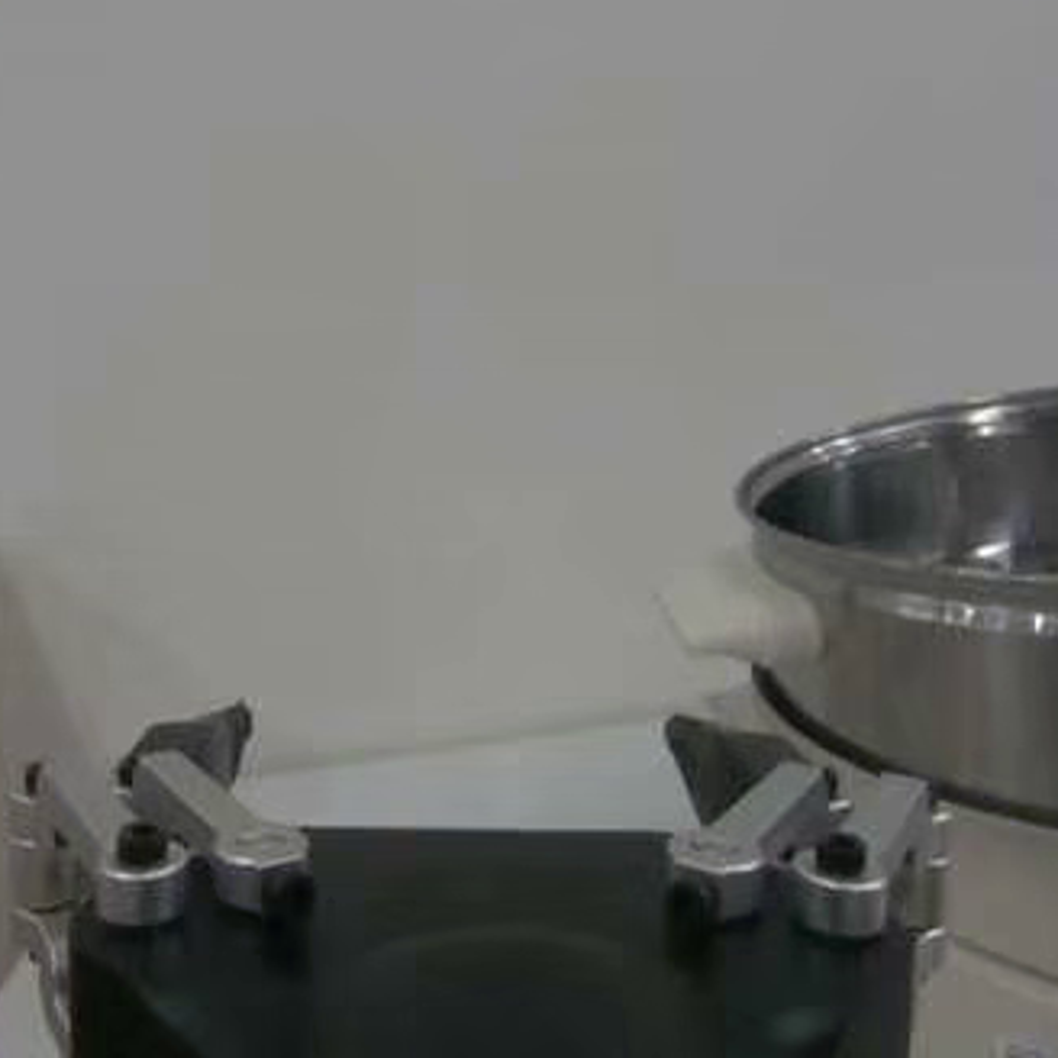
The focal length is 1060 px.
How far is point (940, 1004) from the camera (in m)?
0.347
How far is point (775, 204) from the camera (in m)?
0.660
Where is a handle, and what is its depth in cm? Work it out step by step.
Location: (743, 617)
Endpoints: (684, 650), (794, 590)
Size in the image = √((794 - 684)² + (650 - 590)²) = 125 px
Real size ≈ 4.4 cm
Distance = focal length × real size / size in the image = 1060 × 4.4 / 125 = 37.3 cm
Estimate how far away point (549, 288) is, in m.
0.684
